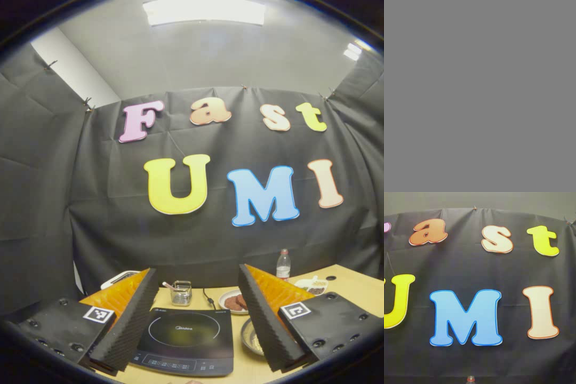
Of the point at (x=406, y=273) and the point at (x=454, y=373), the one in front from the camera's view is the point at (x=454, y=373).
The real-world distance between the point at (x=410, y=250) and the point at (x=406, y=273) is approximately 7.1 inches.
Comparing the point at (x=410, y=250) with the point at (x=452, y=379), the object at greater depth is the point at (x=410, y=250).
